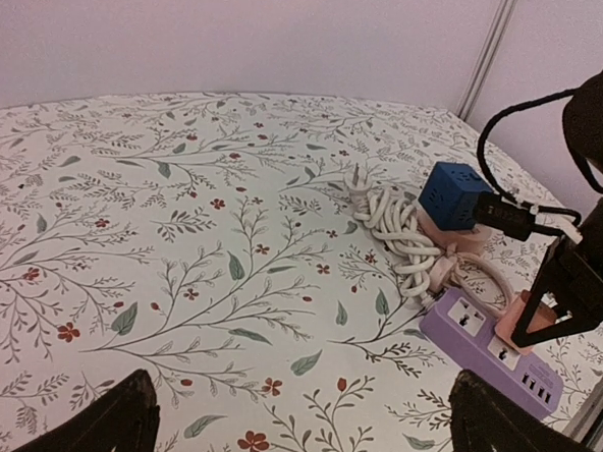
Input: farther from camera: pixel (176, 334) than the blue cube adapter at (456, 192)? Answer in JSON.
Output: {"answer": false}
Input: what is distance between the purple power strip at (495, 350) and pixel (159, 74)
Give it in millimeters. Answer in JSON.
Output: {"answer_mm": 629}
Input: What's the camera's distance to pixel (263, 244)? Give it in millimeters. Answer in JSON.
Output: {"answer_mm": 345}
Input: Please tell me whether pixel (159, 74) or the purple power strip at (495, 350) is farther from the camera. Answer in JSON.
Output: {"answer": "pixel (159, 74)"}
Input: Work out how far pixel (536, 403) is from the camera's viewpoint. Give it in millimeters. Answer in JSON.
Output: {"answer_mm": 227}
